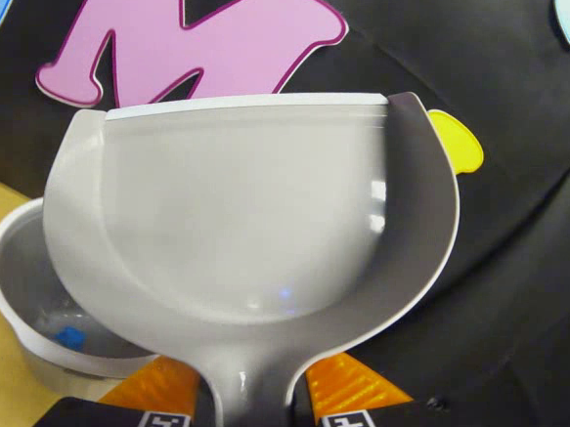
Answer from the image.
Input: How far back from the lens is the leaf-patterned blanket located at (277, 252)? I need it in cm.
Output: not in the image
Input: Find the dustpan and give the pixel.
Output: (247, 220)
